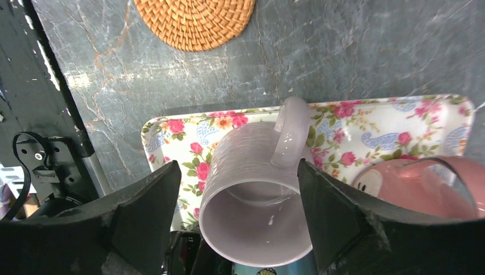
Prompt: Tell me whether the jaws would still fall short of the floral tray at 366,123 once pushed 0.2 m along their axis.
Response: no

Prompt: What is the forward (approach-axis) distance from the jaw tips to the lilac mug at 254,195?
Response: approx. 0.039 m

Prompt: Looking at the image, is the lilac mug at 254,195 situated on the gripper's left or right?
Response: right

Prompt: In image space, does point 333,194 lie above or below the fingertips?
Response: below

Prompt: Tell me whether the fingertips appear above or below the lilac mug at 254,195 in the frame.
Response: above

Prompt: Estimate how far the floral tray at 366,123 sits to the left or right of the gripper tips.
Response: right by 0.118 m

